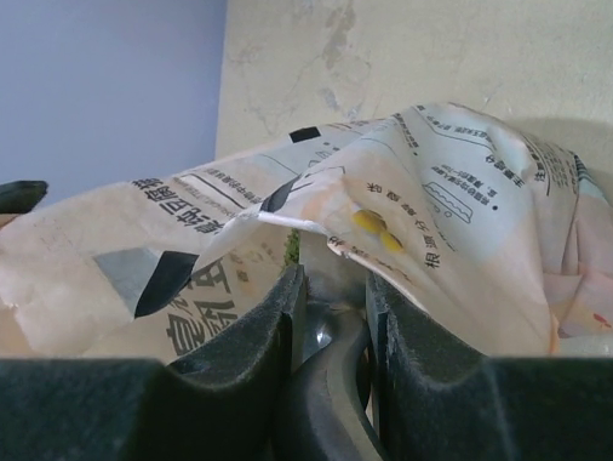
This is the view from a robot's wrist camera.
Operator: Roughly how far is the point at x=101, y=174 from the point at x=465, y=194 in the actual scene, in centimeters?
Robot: That's roughly 60.9 centimeters.
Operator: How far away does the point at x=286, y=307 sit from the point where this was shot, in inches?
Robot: That's 4.2 inches.
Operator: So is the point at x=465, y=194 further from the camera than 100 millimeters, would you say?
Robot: Yes.
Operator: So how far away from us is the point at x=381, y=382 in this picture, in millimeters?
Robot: Its depth is about 104 millimeters.
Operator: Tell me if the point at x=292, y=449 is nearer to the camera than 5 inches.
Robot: Yes.
